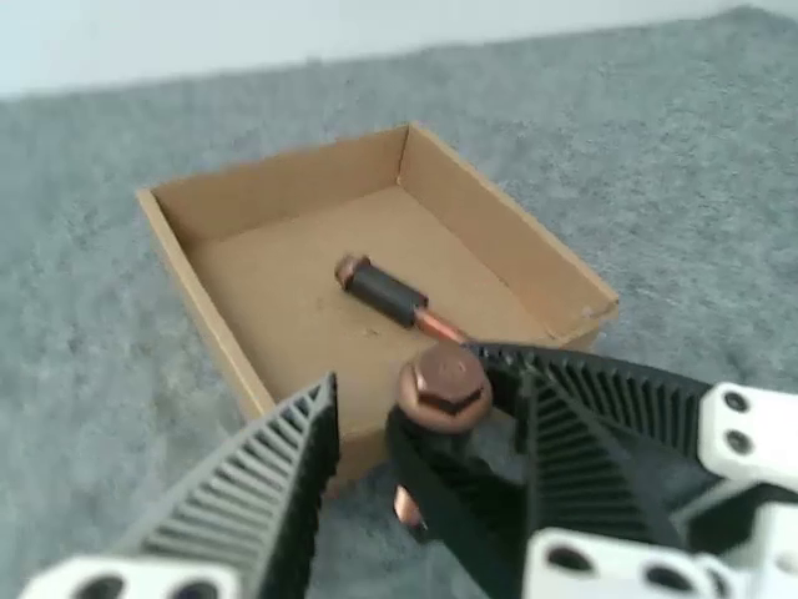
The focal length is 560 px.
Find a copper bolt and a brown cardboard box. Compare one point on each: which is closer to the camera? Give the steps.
Copper bolt: pixel (444, 393), depth ≈ 11.4 cm
Brown cardboard box: pixel (253, 236), depth ≈ 26.1 cm
Compare the depths: 11.4 < 26.1
Closer to the camera: copper bolt
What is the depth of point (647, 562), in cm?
7.1
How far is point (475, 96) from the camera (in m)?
0.36
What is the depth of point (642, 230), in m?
0.29
